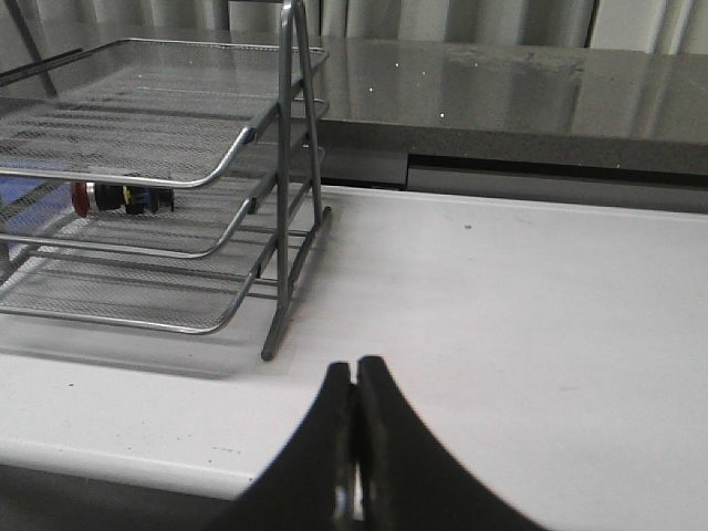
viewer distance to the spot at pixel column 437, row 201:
0.718 m
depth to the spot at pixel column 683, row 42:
1.128 m
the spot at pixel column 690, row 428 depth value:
0.400 m
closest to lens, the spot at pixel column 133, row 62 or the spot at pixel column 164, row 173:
the spot at pixel column 164, row 173
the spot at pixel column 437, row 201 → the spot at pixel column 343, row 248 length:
0.172 m
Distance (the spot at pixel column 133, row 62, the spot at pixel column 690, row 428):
0.662 m
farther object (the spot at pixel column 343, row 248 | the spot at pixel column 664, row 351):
the spot at pixel column 343, row 248
